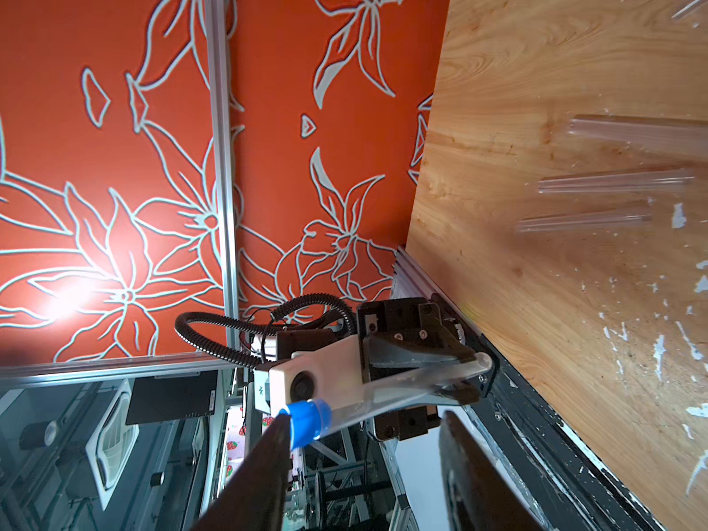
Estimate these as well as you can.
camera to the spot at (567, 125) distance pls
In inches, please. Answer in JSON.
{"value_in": 12.8}

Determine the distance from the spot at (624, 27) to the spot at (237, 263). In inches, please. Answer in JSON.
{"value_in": 28.4}

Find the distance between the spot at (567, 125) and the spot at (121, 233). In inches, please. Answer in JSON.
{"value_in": 30.8}

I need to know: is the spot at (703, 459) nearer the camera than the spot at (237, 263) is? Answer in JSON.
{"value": true}

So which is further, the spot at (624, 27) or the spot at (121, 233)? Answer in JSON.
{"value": "spot at (121, 233)"}

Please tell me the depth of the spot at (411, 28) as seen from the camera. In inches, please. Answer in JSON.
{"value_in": 23.8}

